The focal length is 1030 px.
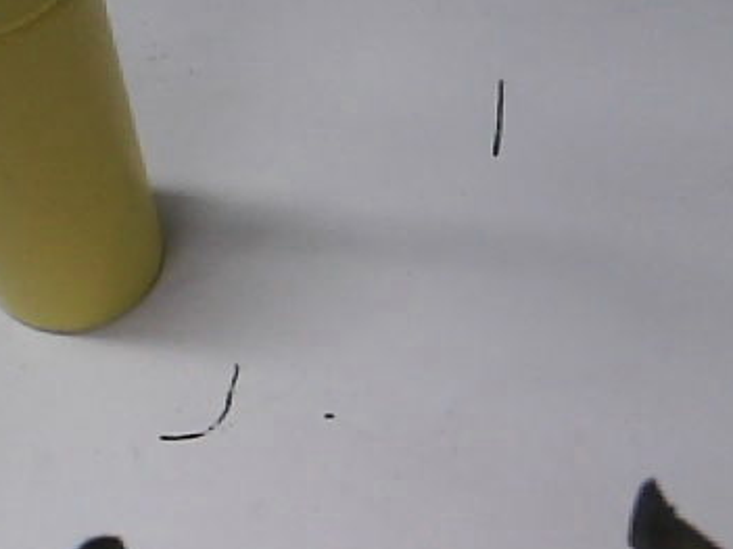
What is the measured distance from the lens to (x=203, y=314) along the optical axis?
1.210 feet

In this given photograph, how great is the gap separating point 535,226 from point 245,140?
0.118 m

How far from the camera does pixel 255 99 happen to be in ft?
1.372

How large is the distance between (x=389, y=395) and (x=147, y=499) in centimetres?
8.9

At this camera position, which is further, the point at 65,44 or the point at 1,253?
the point at 1,253

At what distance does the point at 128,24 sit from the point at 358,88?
99 millimetres

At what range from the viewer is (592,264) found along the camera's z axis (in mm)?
389

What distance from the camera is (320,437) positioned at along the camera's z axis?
0.348 metres

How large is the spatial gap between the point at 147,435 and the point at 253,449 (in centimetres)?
3.6

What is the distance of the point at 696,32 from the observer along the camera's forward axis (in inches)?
17.70

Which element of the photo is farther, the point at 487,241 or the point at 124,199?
the point at 487,241

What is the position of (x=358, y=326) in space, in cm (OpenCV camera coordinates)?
(-0.3, 1.9, 37.0)

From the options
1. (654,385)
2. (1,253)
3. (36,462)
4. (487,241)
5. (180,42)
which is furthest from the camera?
(180,42)

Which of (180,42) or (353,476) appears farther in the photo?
(180,42)

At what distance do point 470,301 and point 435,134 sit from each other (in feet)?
0.251

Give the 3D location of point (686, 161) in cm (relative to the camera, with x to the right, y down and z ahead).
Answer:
(12.8, -4.5, 41.6)

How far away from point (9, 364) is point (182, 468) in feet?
0.235

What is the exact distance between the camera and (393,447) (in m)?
0.348

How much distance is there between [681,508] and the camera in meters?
0.343

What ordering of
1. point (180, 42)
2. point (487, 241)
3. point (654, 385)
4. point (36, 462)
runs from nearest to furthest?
point (36, 462), point (654, 385), point (487, 241), point (180, 42)

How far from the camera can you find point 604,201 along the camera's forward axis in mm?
404

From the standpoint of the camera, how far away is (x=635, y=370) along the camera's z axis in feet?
1.206

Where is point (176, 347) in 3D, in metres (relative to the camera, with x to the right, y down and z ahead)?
(-0.067, 0.026, 0.362)
